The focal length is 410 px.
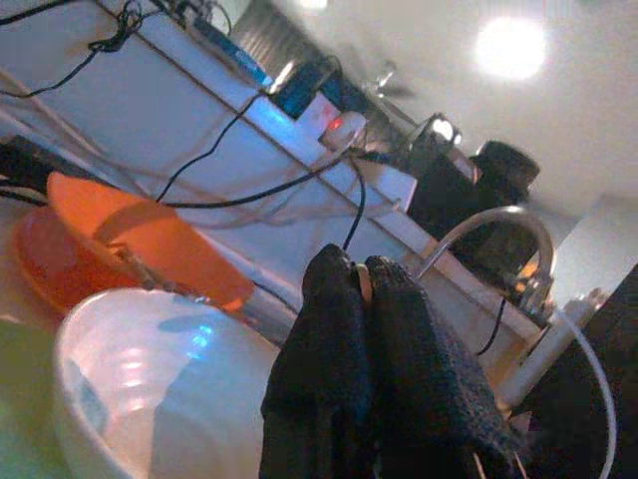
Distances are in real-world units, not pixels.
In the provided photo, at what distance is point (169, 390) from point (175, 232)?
247 mm

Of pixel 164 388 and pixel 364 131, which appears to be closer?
pixel 164 388

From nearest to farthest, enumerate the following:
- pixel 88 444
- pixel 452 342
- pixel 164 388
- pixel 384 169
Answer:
1. pixel 452 342
2. pixel 88 444
3. pixel 164 388
4. pixel 384 169

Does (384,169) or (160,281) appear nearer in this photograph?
(160,281)

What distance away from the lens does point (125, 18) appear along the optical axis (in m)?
0.428

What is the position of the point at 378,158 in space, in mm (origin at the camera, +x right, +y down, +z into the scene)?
(87, -127, 626)

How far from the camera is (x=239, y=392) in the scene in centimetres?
27.6

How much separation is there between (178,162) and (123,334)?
0.354 metres

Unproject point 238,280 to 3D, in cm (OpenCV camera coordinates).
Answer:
(-9.2, 4.6, 44.4)

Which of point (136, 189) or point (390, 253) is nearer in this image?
point (136, 189)

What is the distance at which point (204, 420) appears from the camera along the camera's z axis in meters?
0.263

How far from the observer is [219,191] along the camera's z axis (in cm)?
57.0

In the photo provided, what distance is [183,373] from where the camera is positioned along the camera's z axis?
261 millimetres

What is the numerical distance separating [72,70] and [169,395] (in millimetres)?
423

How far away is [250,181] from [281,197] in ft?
0.175

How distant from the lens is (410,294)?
0.250 feet

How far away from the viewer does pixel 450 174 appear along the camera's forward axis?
779 millimetres

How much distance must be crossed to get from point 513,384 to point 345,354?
2.717ft

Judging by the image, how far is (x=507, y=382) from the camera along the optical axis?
2.536ft

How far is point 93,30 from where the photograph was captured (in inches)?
18.37

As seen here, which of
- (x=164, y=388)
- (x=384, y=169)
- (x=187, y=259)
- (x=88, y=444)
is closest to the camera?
(x=88, y=444)

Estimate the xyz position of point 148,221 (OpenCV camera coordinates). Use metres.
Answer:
(-0.195, -0.021, 0.447)
